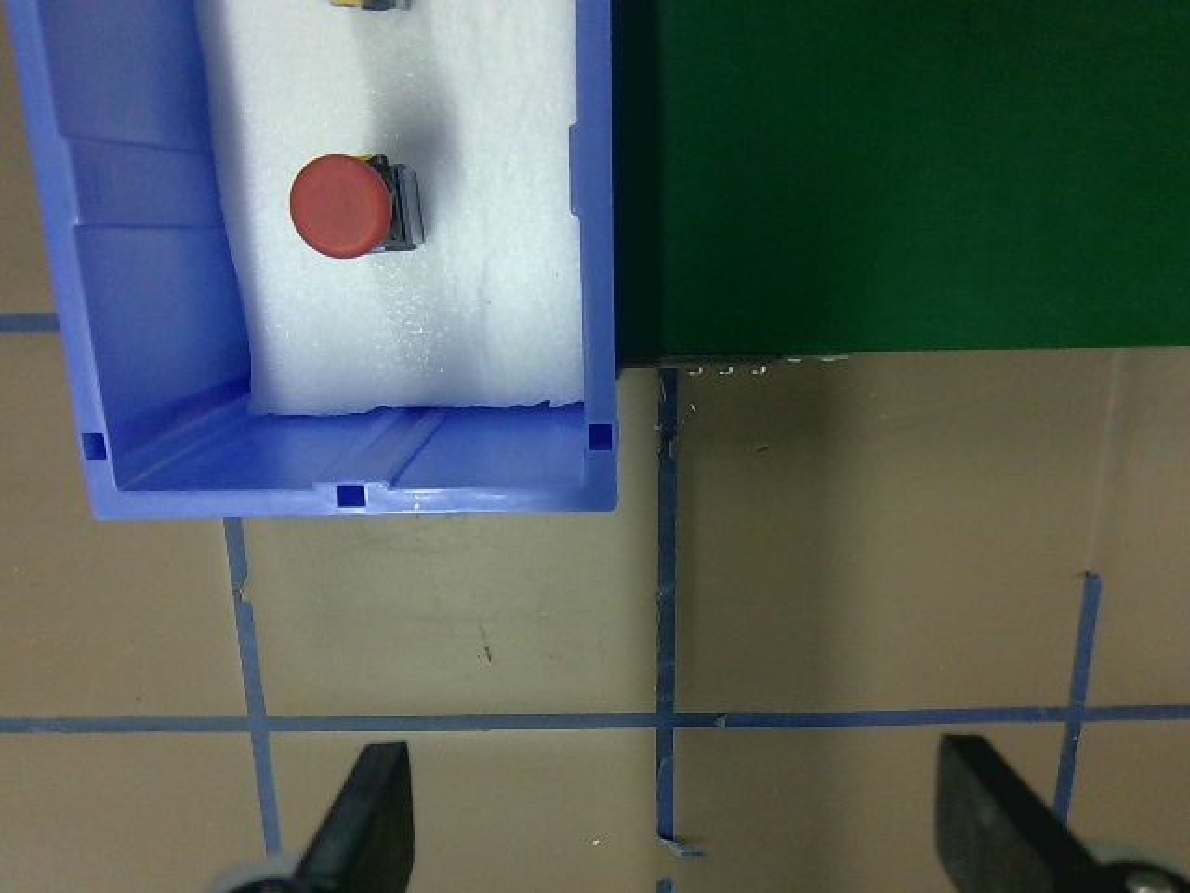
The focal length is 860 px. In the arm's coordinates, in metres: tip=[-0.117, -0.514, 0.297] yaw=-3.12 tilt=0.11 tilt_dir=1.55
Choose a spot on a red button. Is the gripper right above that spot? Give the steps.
Red button: pixel (341, 205)
Spot straight below the gripper: (629, 427)
Gap right in the picture ≈ -0.110 m
Gap up in the picture ≈ 0.111 m
Picture right, in the arm's axes = (cos(yaw), sin(yaw)) = (cos(-3.12), sin(-3.12)) = (-1.000, -0.022)
Picture up, in the arm's axes = (-sin(yaw), cos(yaw)) = (0.022, -1.000)
Move = gap right × picture right + gap up × picture up = -0.110 × (-1.000, -0.022) + 0.111 × (0.022, -1.000) = (0.112, -0.109) m
New position = tip + move = (-0.117, -0.514) + (0.112, -0.109) = (-0.005, -0.623) m
Distance to move = √(0.112² + (-0.109)²) = 0.156 m
Lined up (within 0.02 m)? 0.156 ≥ 0.02, so no
